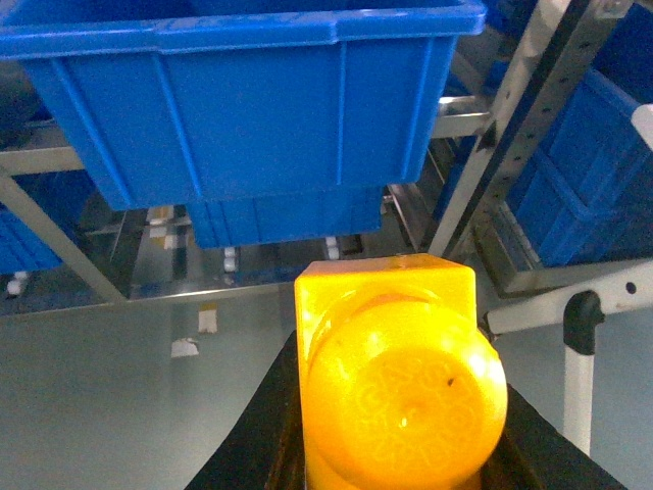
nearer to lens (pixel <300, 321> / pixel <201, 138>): Pixel <300, 321>
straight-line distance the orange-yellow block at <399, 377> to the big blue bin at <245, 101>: 311 mm
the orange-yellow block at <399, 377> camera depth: 61 mm
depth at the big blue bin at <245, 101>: 327 mm
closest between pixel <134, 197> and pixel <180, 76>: Pixel <180, 76>
